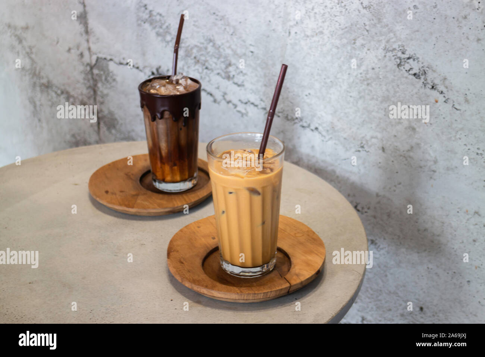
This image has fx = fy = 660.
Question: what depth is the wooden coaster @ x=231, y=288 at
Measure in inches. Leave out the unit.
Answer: 27.2

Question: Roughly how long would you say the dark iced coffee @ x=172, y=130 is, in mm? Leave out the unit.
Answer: 153

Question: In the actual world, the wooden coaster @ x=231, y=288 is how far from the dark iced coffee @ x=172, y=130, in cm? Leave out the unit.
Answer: 25.7

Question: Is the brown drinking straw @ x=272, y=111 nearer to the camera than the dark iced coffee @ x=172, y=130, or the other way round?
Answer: brown drinking straw

